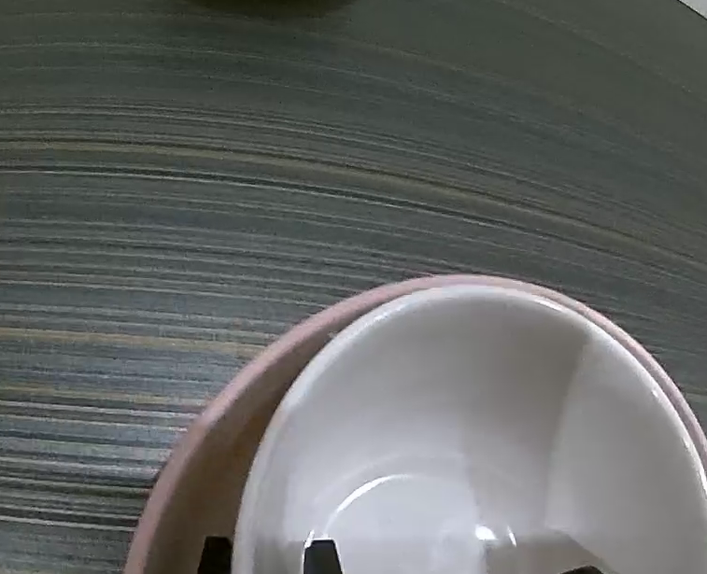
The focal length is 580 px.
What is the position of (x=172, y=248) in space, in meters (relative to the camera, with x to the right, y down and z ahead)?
(-0.052, -0.012, 0.164)

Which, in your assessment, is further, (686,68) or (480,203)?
(686,68)

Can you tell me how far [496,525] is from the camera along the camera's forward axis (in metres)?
0.140

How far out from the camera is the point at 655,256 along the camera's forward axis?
23.0 centimetres

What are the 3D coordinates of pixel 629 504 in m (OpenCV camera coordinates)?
(0.070, 0.050, 0.125)

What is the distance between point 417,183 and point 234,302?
0.263 feet

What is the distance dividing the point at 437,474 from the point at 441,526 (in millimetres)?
14

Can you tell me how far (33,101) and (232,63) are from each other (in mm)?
73

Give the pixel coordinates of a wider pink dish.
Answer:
[185,496]

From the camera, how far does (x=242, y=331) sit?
0.159 m

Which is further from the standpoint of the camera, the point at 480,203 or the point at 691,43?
the point at 691,43

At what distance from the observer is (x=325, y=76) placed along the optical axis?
0.214 m

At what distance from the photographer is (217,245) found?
0.553 ft

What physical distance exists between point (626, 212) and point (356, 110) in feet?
0.406

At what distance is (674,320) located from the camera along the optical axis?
8.60 inches

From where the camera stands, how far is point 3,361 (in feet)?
0.443

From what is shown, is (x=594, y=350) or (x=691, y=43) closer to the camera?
(x=594, y=350)

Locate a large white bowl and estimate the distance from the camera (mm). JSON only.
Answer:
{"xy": [465, 430], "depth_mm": 139}

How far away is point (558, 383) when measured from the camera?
0.129 meters

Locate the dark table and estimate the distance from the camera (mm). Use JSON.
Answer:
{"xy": [185, 178], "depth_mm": 176}
